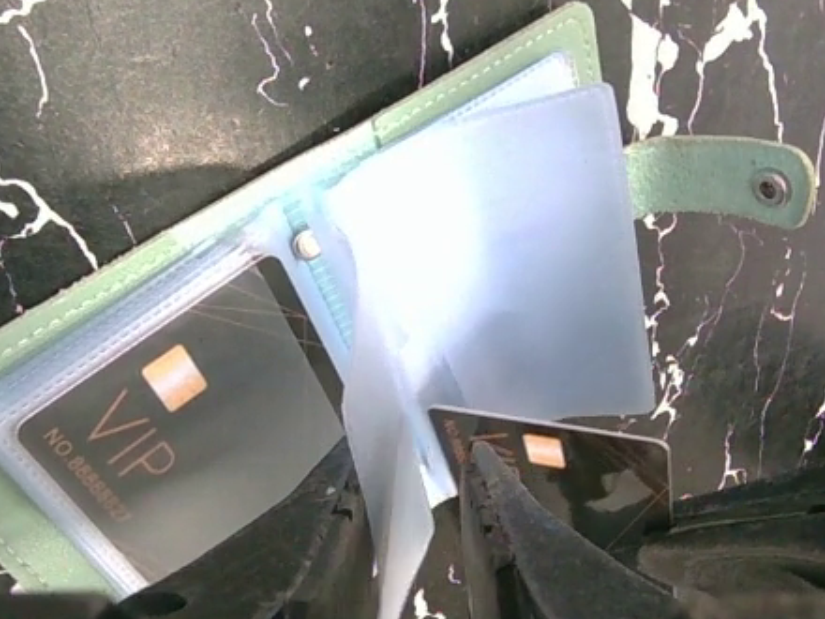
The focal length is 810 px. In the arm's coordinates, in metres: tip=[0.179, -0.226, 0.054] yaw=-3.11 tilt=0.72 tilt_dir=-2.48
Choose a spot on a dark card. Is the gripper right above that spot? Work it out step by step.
Dark card: pixel (192, 428)
Going straight down, the gripper lands at: (321, 372)
Offset right in the image ≈ -0.029 m
Offset up in the image ≈ -0.004 m
Image right, in the arm's axes = (cos(yaw), sin(yaw)) = (cos(-3.11), sin(-3.11)) = (-1.000, -0.032)
Image up, in the arm's axes = (-sin(yaw), cos(yaw)) = (0.032, -1.000)
Move = offset right * image right + offset up * image up = -0.029 * (-1.000, -0.032) + (-0.004) * (0.032, -1.000) = (0.029, 0.005) m
New position = tip + move = (0.179, -0.226) + (0.029, 0.005) = (0.208, -0.221) m
Length of the move = sqrt(0.029^2 + 0.005^2) = 0.029 m
Lined up (within 0.02 m)? 0.029 >= 0.02, so no
